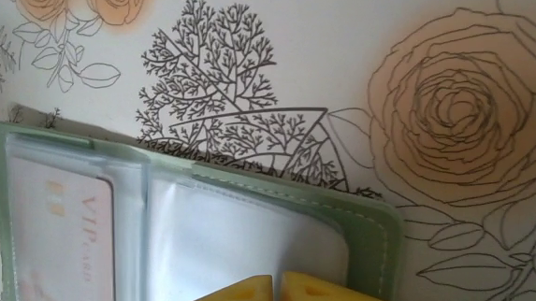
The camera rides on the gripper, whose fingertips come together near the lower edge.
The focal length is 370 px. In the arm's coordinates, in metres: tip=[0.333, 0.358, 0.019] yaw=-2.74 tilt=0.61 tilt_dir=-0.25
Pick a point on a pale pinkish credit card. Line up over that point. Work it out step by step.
Pale pinkish credit card: pixel (64, 255)
Spot straight below the gripper: (288, 285)
Error right in the picture ≈ -0.099 m
Error up in the picture ≈ -0.009 m, ignoring height (the point only appears above the landing spot because of the viewpoint)
Picture right, in the arm's axes = (cos(yaw), sin(yaw)) = (cos(-2.74), sin(-2.74)) = (-0.920, -0.391)
Picture up, in the arm's axes = (-sin(yaw), cos(yaw)) = (0.391, -0.920)
Move = error right × picture right + error up × picture up = -0.099 × (-0.920, -0.391) + (-0.009) × (0.391, -0.920) = (0.088, 0.047) m
Target = tip + move = (0.333, 0.358) + (0.088, 0.047) = (0.421, 0.405) m
Distance to move = √(0.088² + 0.047²) = 0.100 m
Already lined up (within 0.02 m)? 0.100 ≥ 0.02, so no
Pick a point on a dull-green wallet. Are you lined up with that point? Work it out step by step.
Dull-green wallet: pixel (372, 229)
Spot straight below the gripper: (288, 285)
Error right in the picture ≈ 0.023 m
Error up in the picture ≈ 0.018 m
Picture right, in the arm's axes = (cos(yaw), sin(yaw)) = (cos(-2.74), sin(-2.74)) = (-0.920, -0.391)
Picture up, in the arm's axes = (-sin(yaw), cos(yaw)) = (0.391, -0.920)
Move = error right × picture right + error up × picture up = 0.023 × (-0.920, -0.391) + 0.018 × (0.391, -0.920) = (-0.014, -0.026) m
Target = tip + move = (0.333, 0.358) + (-0.014, -0.026) = (0.319, 0.332) m
Distance to move = √((-0.014)² + (-0.026)²) = 0.030 m
Lined up (within 0.02 m)? 0.030 ≥ 0.02, so no
